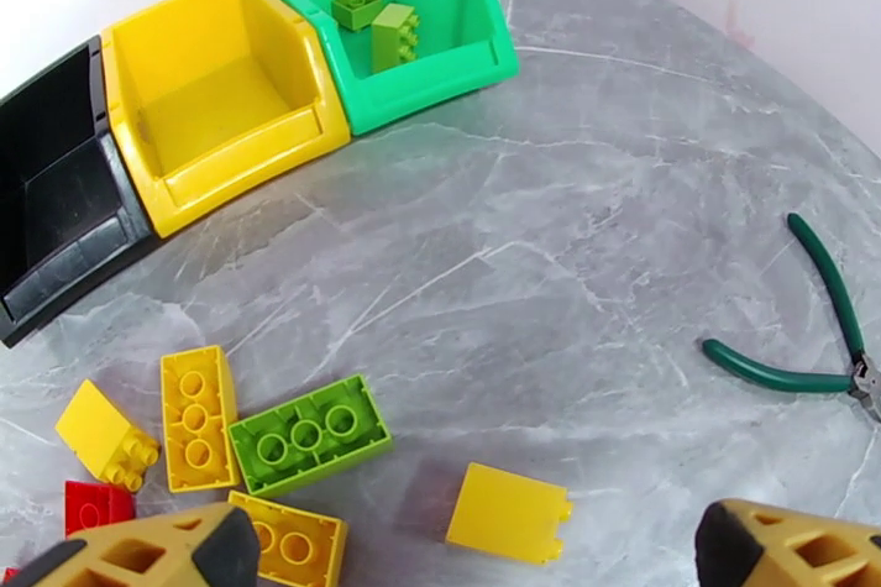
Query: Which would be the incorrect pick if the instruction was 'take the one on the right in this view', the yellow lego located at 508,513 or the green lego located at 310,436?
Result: The green lego.
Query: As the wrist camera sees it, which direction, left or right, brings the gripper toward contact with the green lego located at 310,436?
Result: Left.
